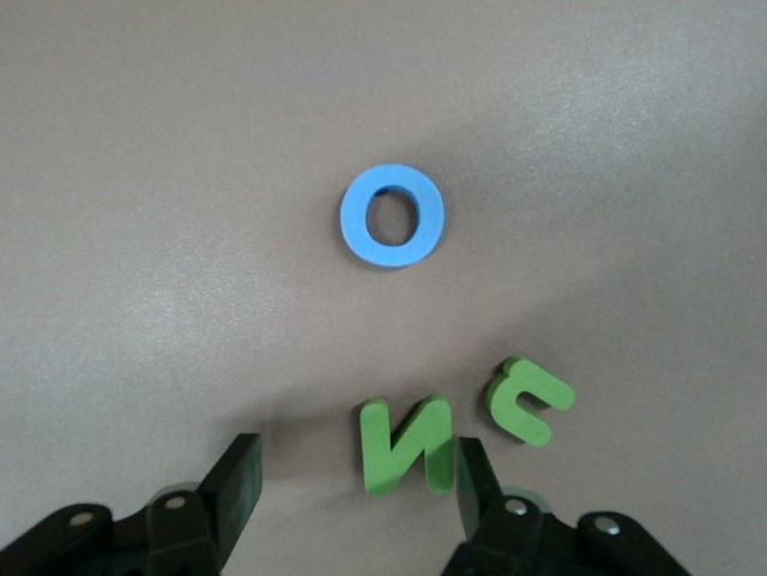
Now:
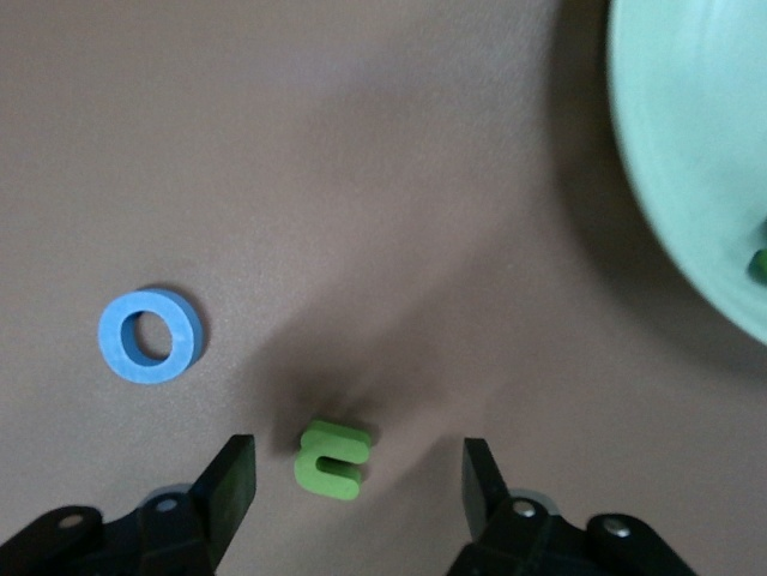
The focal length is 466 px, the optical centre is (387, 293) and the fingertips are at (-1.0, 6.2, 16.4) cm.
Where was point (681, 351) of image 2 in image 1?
out of view
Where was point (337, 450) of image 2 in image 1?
[542, 389]
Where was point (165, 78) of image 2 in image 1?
out of view
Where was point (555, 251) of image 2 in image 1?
out of view
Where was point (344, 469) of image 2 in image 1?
[539, 412]
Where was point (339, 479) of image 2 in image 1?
[533, 420]
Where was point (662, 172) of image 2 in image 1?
out of view
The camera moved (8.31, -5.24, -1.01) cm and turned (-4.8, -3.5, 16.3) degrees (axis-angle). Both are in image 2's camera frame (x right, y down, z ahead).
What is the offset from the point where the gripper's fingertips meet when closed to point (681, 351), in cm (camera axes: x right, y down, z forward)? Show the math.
Match in image 1: out of view, so can't triangulate
Estimated depth ≈ 16.3 cm
Right of the camera = (x − centre x) × depth / focal length = (681 − 387) × 16.3 / 466 = 10.3 cm
Down from the camera = (y − centre y) × depth / focal length = (351 − 293) × 16.3 / 466 = 2.0 cm
Offset = (right, down, depth) − fingertips = (10.3, 2.0, 16.3) − (-1.0, 6.2, 16.4) = (11.3, -4.2, -0.1) cm
Would the fingertips close on that exact spot? no
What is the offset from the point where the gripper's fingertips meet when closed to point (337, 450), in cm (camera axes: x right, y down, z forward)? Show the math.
Match in image 1: (542, 389)
Lens distortion: small
Corrected for the turn = (542, 389) rotated by (4.8, 3.5, -16.3) degrees = (588, 299)
Shift in x = 588 − 337 = 251 px
Pixels from centre = 588 − 387 = 201 px
Depth = (focal length × move right − pixels from centre × move ahead) / shift = (466 × 8.31 − 201 × (-1.01)) / 251 = (3872.46 − (-203.01)) / 251 = 4075.47 / 251 = 16.2 cm
Right of the camera = (x − centre x) × depth / focal length = (337 − 387) × 16.2 / 466 = -1.7 cm
Down from the camera = (y − centre y) × depth / focal length = (450 − 293) × 16.2 / 466 = 5.5 cm
Offset = (right, down, depth) − fingertips = (-1.7, 5.5, 16.2) − (-1.0, 6.2, 16.4) = (-0.7, -0.7, -0.2) cm
Would the fingertips close on that exact spot? yes
